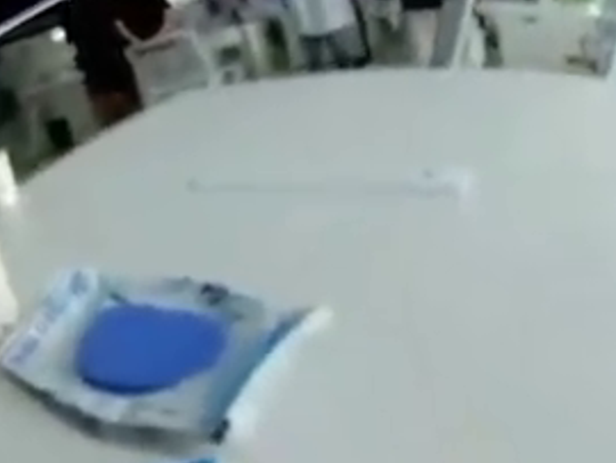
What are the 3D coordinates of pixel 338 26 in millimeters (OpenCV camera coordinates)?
(222, -1184, 2611)

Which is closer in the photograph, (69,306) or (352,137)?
(69,306)

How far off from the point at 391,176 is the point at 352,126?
0.193 m

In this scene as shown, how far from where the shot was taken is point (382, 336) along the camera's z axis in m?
0.271

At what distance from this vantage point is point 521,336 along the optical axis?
0.832 feet

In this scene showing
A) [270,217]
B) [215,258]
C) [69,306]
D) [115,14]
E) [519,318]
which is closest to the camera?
[519,318]

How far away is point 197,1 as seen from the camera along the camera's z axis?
3.285 m

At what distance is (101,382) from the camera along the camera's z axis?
25.3cm

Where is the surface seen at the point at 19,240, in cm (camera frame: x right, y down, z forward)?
(-35.3, 0.0, 52.3)

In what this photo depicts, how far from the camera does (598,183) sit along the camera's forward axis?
0.411 m

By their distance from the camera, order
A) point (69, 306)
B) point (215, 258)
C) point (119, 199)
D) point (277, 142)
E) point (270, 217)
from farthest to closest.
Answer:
point (277, 142) > point (119, 199) > point (270, 217) > point (215, 258) > point (69, 306)

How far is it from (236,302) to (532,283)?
0.645ft

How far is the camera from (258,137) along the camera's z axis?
0.670 m

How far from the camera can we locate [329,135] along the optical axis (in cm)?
62.0

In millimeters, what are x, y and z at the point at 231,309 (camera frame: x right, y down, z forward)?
(-49, 50, 303)

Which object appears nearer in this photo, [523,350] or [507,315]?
[523,350]

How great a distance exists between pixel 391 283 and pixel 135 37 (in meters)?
3.219

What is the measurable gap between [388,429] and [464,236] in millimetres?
188

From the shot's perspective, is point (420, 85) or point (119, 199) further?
point (420, 85)

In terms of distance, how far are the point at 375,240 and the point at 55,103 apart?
15.234 feet

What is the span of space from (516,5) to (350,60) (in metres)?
1.152

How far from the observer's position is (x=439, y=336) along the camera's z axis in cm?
26.4

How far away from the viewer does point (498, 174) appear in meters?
0.448
